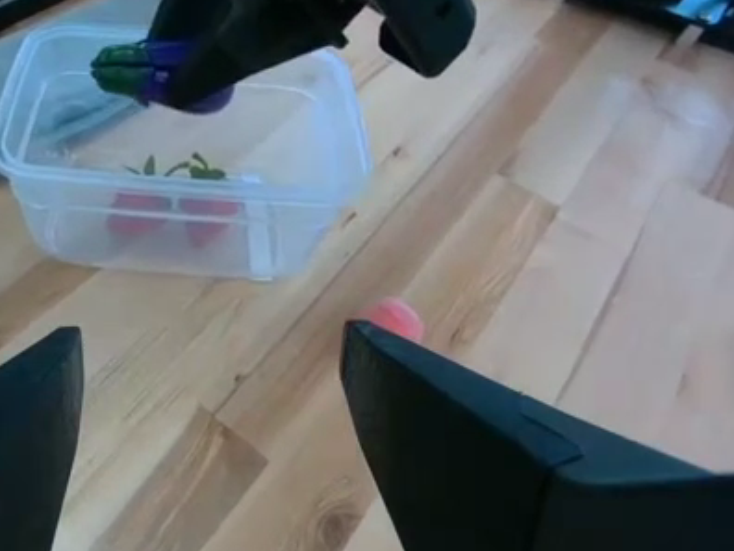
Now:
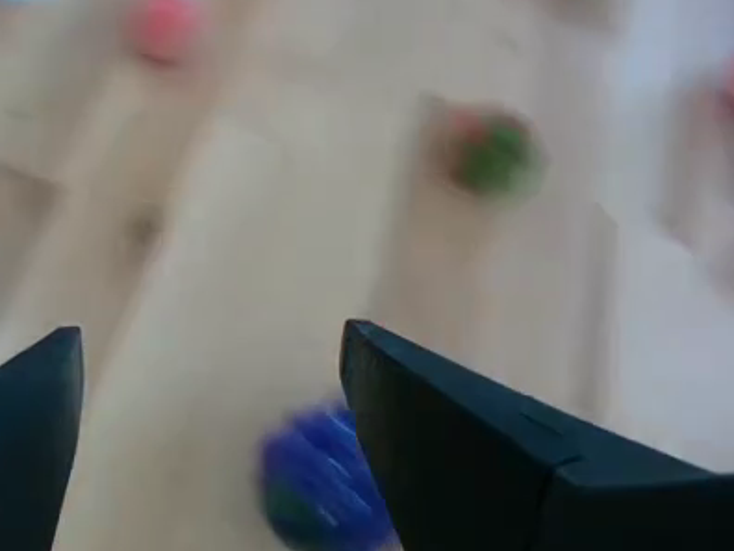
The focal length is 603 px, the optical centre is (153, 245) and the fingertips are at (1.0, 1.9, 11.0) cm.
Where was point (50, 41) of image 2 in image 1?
[280, 324]
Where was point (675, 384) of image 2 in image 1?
out of view
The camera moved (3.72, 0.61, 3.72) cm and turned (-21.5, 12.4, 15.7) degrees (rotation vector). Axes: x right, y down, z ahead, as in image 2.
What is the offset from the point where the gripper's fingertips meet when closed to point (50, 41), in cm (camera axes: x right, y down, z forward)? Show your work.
Same point in image 1: (280, 324)
Lens distortion: small
Corrected for the turn = (280, 324) rotated by (21.5, -12.4, -15.7) degrees = (135, 77)
Shift in x = 135 - 50 = 85 px
Pixels from centre = 135 - 153 = -18 px
Depth = (focal length × move right - pixels from centre × move ahead) / shift = (603 × 3.72 - (-18) × 3.72) / 85 = (2243.16 - (-66.96)) / 85 = 2310.12 / 85 = 27.2 cm
Right of the camera = (x - centre x) × depth / focal length = (50 - 153) × 27.2 / 603 = -4.6 cm
Down from the camera = (y - centre y) × depth / focal length = (41 - 245) × 27.2 / 603 = -9.2 cm
From the fingertips = (right, down, depth) - fingertips = (-4.6, -9.2, 27.2) - (1.0, 1.9, 11.0) = (-5.6, -11.1, 16.2) cm
Between the fingers? no
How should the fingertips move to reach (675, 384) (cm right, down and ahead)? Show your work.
Same point in image 1: out of view, so can't triangulate
Depth ≈ 24.6 cm
Right of the camera ≈ 21.6 cm
Down from the camera ≈ 5.8 cm
From the fingertips = (right, down, depth) - fingertips = (21.6, 5.8, 24.6) - (1.0, 1.9, 11.0) = (20.6, 3.9, 13.6) cm
Between the fingers? no
